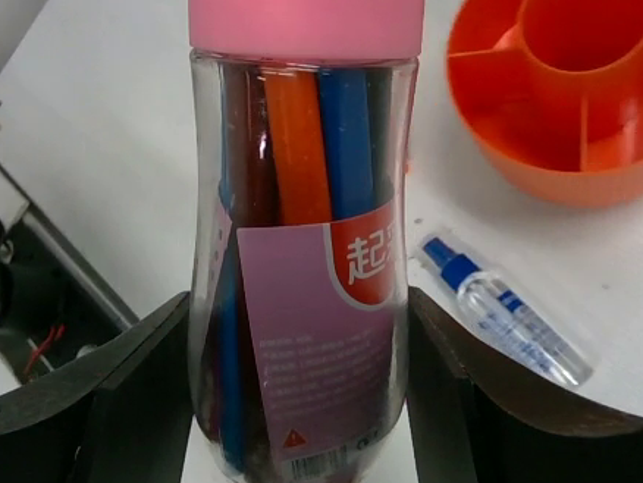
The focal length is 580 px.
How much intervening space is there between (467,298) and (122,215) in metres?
0.331

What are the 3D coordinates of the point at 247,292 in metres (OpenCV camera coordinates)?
(-0.014, 0.009, 0.107)

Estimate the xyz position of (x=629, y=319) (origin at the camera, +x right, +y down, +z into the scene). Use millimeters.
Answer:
(184, 47, 346)

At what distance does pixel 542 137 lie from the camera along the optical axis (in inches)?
14.13

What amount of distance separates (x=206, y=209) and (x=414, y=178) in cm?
32.8

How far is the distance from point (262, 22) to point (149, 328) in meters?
0.062

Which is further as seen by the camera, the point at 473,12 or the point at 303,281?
the point at 473,12

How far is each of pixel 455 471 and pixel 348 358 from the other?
3.1cm

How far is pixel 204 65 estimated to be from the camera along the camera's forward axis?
9.8 centimetres

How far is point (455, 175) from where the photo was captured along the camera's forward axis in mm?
410

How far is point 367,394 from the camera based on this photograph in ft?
0.390

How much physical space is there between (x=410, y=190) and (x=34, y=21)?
0.514m

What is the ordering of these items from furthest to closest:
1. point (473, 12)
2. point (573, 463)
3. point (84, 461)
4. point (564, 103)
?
point (473, 12) → point (564, 103) → point (84, 461) → point (573, 463)

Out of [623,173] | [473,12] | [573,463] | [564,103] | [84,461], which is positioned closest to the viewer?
[573,463]

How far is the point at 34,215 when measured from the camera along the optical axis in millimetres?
591

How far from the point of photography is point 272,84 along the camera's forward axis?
0.092 m

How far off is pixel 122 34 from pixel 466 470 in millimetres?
609

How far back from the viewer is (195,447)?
0.454 meters

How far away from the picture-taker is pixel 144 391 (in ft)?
0.324

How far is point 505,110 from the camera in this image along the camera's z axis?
1.198ft

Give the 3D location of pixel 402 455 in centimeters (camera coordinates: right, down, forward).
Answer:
(5.4, 14.2, 38.6)

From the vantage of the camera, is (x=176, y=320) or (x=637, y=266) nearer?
(x=176, y=320)

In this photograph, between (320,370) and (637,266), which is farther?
(637,266)
